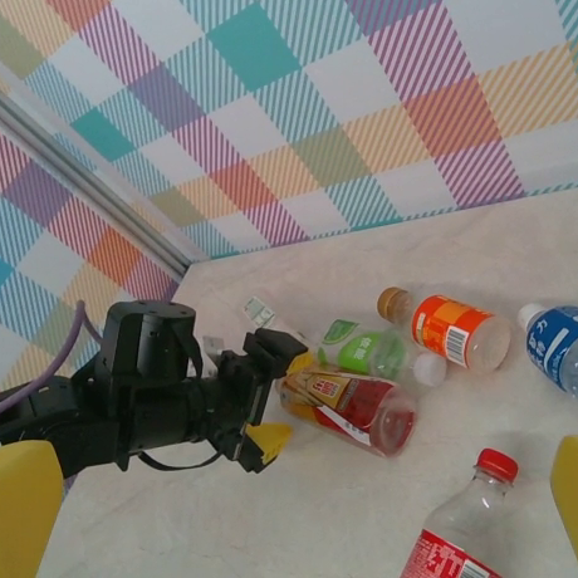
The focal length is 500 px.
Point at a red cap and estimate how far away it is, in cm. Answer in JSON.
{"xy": [494, 461], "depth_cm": 39.0}
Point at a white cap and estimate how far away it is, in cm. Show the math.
Location: (430, 367)
Edge pixels: (424, 383), (435, 355)
Span in pixels = √((435 - 424)² + (383 - 355)²) = 30 px
Real span ≈ 3.0 cm
Depth = focal length × real span / span in pixels = 500 × 3.0 / 30 = 50.0 cm
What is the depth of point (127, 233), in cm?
96.8
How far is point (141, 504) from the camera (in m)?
0.656
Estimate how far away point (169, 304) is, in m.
0.423
